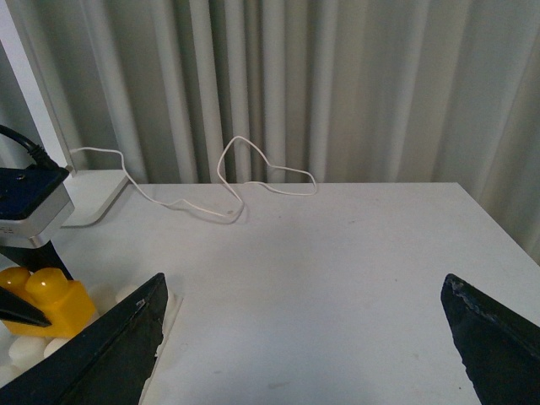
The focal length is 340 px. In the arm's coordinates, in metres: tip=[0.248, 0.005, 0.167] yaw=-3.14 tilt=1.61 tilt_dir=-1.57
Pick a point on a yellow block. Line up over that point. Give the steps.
Yellow block: pixel (62, 299)
Spot straight below the gripper: below the picture
Offset right in the picture ≈ -0.170 m
Offset up in the picture ≈ 0.112 m
Picture right, in the arm's axes = (cos(yaw), sin(yaw)) = (cos(-3.14), sin(-3.14)) = (-1.000, -0.002)
Picture up, in the arm's axes = (-sin(yaw), cos(yaw)) = (0.002, -1.000)
Move = offset right × picture right + offset up × picture up = -0.170 × (-1.000, -0.002) + 0.112 × (0.002, -1.000) = (0.170, -0.112) m
New position = tip + move = (0.248, 0.005) + (0.170, -0.112) = (0.418, -0.107) m
Length of the move = √(0.170² + (-0.112)²) = 0.204 m
Lined up to begin with (within 0.02 m)? 0.204 ≥ 0.02, so no
